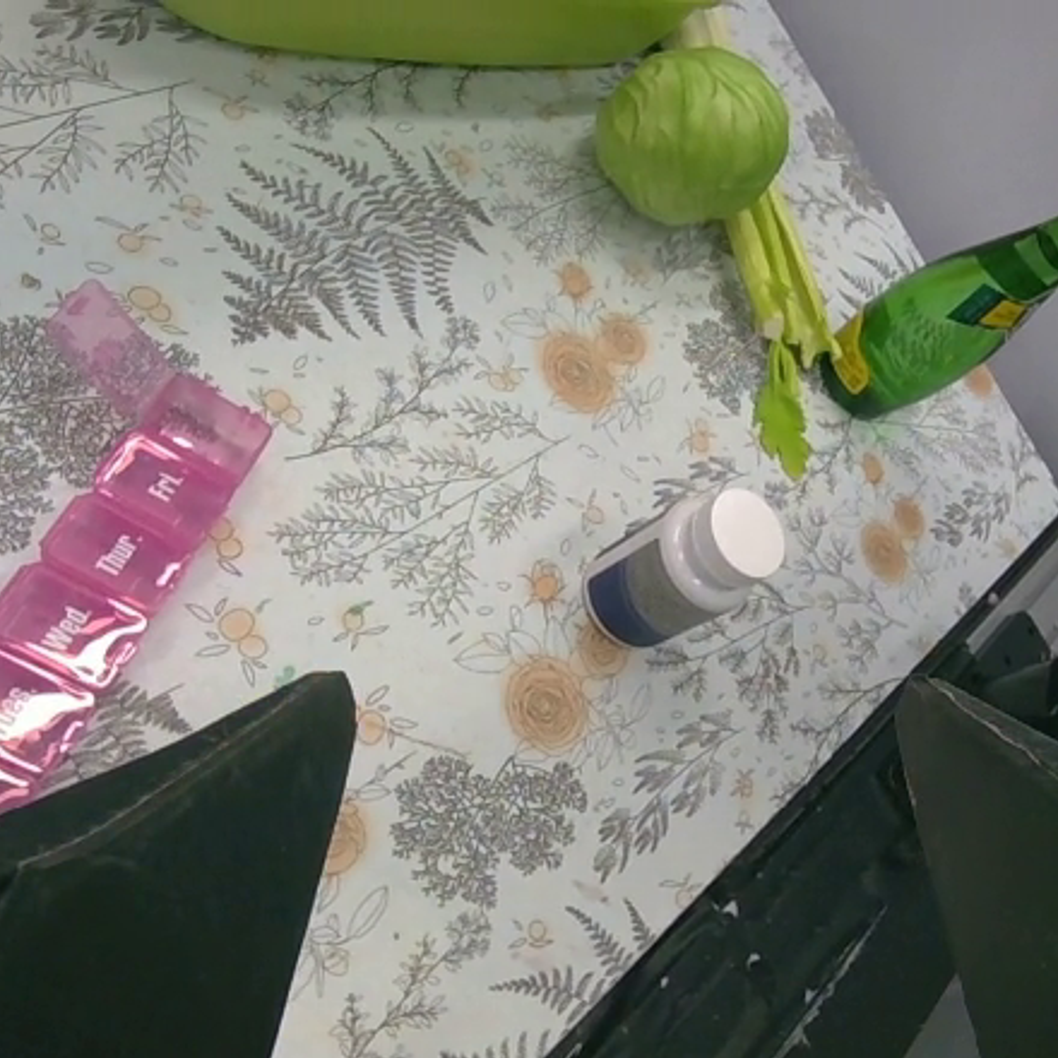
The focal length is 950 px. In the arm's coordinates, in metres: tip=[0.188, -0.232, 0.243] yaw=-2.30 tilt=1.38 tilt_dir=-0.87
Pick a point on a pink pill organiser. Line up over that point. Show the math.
Pink pill organiser: pixel (92, 573)
Going straight down, the gripper lands at: (241, 877)
Gap right in the image ≈ -0.068 m
Gap up in the image ≈ 0.082 m
Image right, in the arm's axes = (cos(yaw), sin(yaw)) = (cos(-2.30), sin(-2.30)) = (-0.666, -0.746)
Image up, in the arm's axes = (-sin(yaw), cos(yaw)) = (0.746, -0.666)
Move = gap right × image right + gap up × image up = -0.068 × (-0.666, -0.746) + 0.082 × (0.746, -0.666) = (0.106, -0.004) m
New position = tip + move = (0.188, -0.232) + (0.106, -0.004) = (0.294, -0.236) m
Distance to move = √(0.106² + (-0.004)²) = 0.106 m
Lined up to begin with (within 0.02 m)? 0.106 ≥ 0.02, so no
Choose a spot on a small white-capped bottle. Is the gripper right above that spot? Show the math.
Small white-capped bottle: pixel (684, 568)
Going straight down, the gripper lands at: (241, 877)
Gap right in the image ≈ 0.130 m
Gap up in the image ≈ 0.123 m
Image right, in the arm's axes = (cos(yaw), sin(yaw)) = (cos(-2.30), sin(-2.30)) = (-0.666, -0.746)
Image up, in the arm's axes = (-sin(yaw), cos(yaw)) = (0.746, -0.666)
Move = gap right × image right + gap up × image up = 0.130 × (-0.666, -0.746) + 0.123 × (0.746, -0.666) = (0.005, -0.179) m
New position = tip + move = (0.188, -0.232) + (0.005, -0.179) = (0.193, -0.411) m
Distance to move = √(0.005² + (-0.179)²) = 0.179 m
Lined up (within 0.02 m)? 0.179 ≥ 0.02, so no
